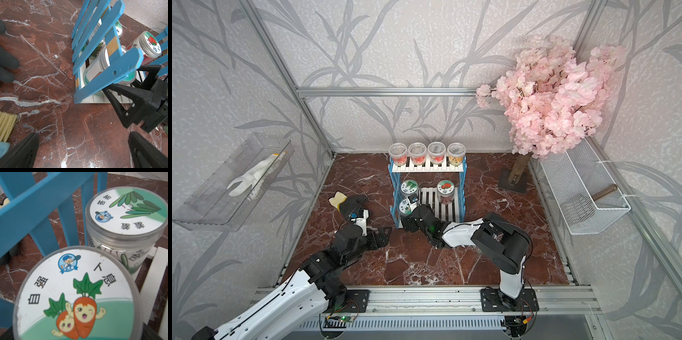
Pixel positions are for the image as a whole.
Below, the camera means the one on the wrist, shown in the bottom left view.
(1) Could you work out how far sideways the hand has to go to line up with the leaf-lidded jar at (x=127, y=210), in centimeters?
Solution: 4.9 centimeters right
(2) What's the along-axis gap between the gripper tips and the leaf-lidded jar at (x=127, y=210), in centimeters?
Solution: 6.1 centimeters
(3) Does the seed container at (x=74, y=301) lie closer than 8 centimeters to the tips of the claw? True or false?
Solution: true
